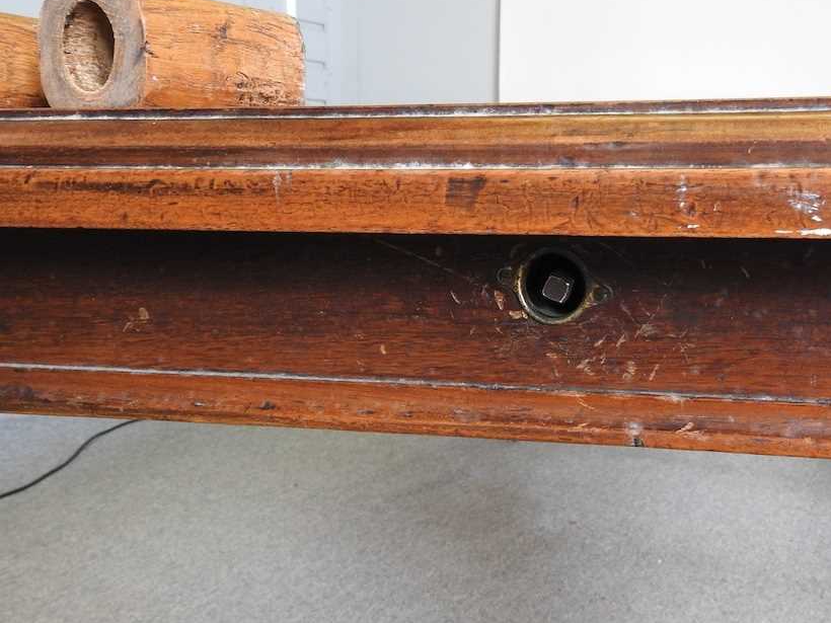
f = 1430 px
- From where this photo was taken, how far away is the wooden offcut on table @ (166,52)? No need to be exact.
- 95 cm
